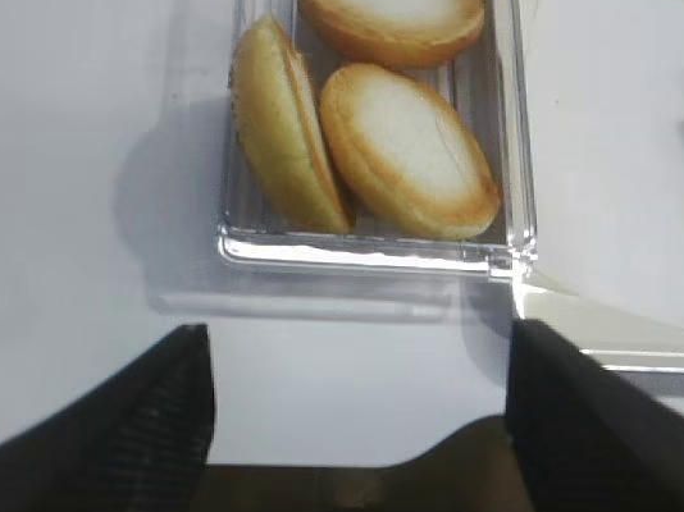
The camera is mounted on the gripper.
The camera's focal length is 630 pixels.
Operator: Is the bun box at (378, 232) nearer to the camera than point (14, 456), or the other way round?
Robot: point (14, 456)
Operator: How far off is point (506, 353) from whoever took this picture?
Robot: 11.9 in
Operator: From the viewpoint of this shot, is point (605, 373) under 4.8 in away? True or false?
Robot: true
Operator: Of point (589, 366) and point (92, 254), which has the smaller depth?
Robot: point (589, 366)
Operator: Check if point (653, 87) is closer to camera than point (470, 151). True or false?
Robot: false
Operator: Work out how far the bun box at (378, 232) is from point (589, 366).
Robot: 6.6 in
